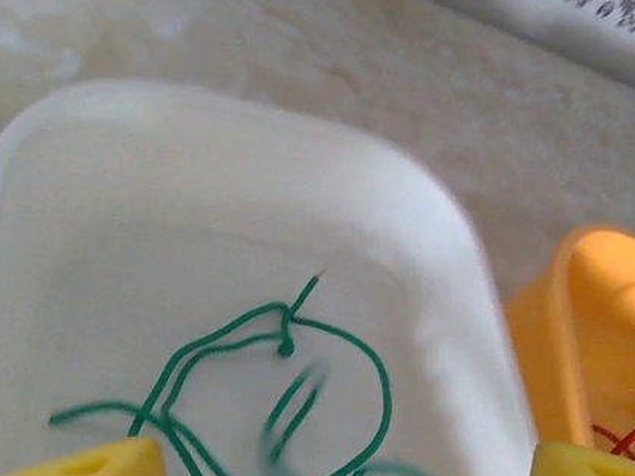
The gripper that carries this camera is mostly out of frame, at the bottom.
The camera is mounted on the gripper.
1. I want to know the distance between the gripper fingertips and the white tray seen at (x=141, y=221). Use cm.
16.0 cm
